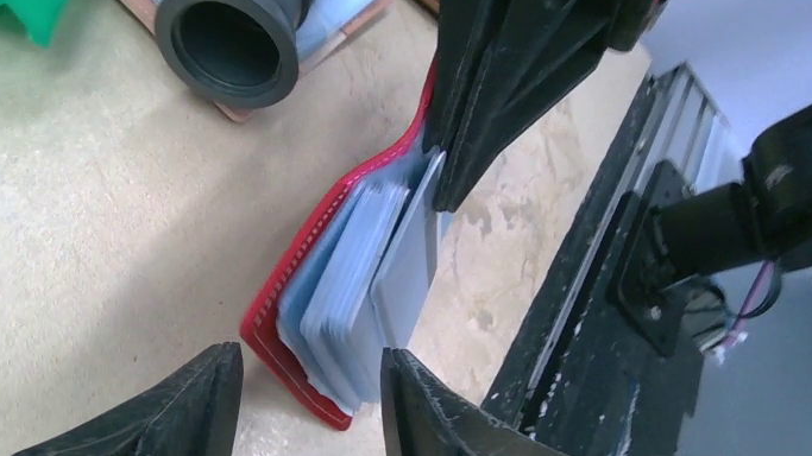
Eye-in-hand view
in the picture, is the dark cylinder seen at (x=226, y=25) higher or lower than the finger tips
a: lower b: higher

b

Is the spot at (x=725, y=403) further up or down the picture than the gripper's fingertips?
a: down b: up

a

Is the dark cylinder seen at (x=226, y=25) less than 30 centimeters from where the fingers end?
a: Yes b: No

a

